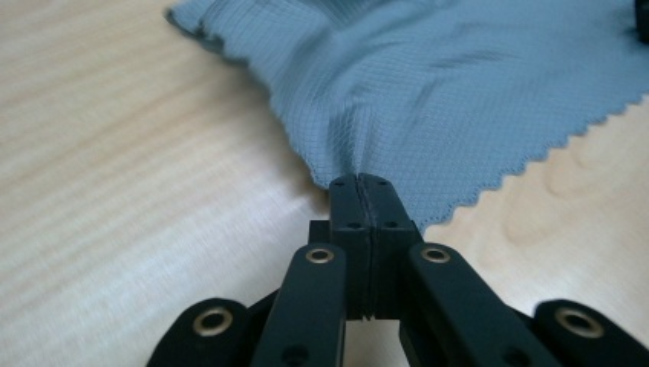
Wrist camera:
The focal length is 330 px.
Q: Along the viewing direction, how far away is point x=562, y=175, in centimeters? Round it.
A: 13 cm.
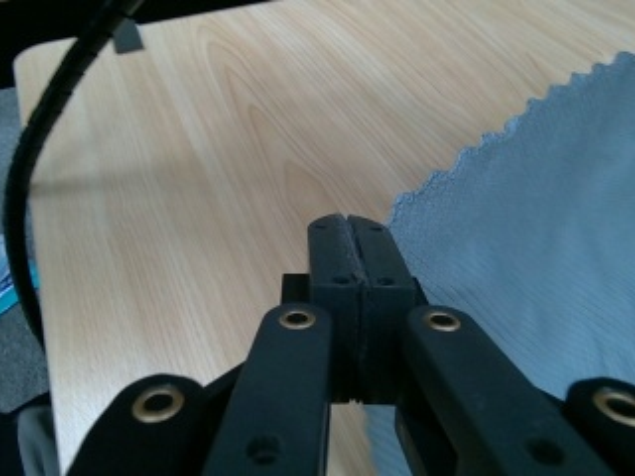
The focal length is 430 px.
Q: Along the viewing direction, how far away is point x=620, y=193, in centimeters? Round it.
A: 24 cm.
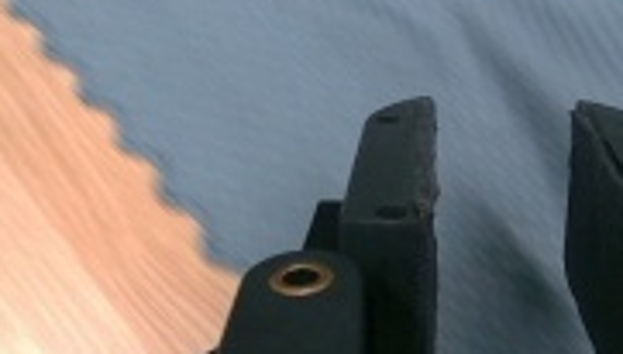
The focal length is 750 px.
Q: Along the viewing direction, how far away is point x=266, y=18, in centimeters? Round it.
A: 15 cm.
